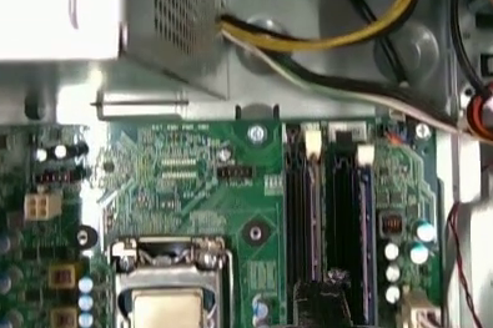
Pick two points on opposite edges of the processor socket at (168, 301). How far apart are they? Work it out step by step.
Actual size: about 4.9 cm
Edge pixels: (115, 304), (230, 299)
Size in the image = sqrt((230 - 115)^2 + (304 - 299)^2) = 115 px
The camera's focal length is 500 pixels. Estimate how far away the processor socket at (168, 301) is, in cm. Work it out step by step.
Distance = focal length * actual size / size in the image = 500 * 4.9 / 115 = 21.3 cm
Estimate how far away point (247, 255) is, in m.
0.215
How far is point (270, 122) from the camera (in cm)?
21.8
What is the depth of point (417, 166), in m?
0.218
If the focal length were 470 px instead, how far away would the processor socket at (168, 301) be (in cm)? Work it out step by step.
Distance = focal length * actual size / size in the image = 470 * 4.9 / 115 = 20.0 cm
